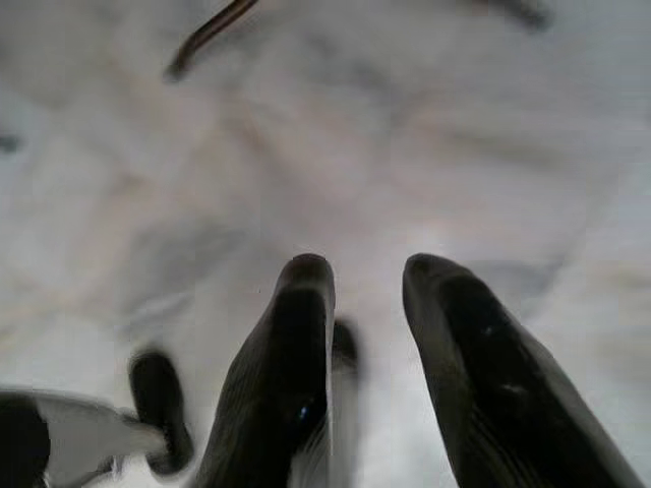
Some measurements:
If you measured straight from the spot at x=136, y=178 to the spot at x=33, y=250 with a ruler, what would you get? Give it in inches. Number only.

9.3

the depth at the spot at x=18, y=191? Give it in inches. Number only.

30.7

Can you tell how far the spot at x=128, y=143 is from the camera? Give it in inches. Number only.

30.2

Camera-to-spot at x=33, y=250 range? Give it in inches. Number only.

29.9

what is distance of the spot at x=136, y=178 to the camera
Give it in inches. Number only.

29.8

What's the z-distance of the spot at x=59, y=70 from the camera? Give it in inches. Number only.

31.7

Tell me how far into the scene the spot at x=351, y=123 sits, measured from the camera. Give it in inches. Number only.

28.7

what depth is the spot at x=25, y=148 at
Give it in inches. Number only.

31.2

